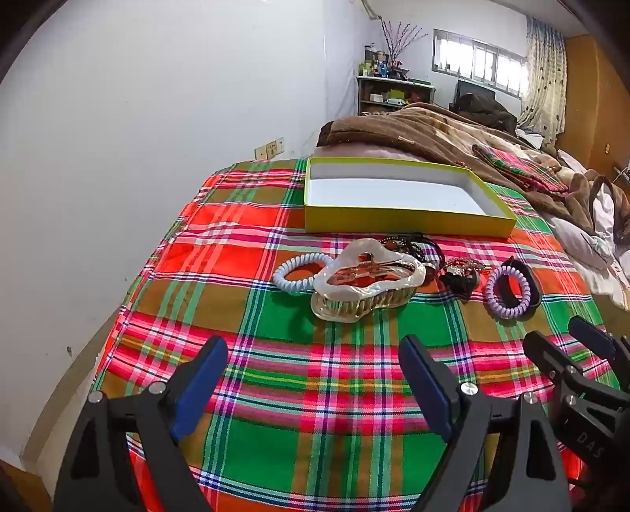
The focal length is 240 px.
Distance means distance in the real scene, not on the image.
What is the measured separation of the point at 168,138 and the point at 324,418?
0.947 metres

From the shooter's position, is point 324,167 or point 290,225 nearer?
point 290,225

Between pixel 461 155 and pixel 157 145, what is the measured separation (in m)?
0.994

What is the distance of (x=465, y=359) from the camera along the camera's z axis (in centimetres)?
14.5

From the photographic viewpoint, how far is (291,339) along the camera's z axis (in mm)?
171

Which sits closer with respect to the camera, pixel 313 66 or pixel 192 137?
pixel 192 137

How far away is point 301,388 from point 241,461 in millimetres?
64

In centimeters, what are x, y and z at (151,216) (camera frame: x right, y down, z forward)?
(-60.2, -15.8, 74.6)

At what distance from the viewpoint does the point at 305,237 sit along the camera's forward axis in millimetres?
255

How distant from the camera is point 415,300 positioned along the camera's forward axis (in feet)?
0.634

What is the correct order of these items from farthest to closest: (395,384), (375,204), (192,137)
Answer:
(192,137)
(375,204)
(395,384)

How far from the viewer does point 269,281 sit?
211 millimetres

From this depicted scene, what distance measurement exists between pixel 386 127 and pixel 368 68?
1989 mm

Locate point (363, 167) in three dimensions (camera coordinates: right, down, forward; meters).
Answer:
(0.075, -0.138, 0.356)

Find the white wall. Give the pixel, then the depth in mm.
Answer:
[157,117], 611 mm

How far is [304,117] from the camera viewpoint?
1.405 metres

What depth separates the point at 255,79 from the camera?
0.930 metres

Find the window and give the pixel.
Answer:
(479,63)

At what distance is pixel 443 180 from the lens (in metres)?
0.356
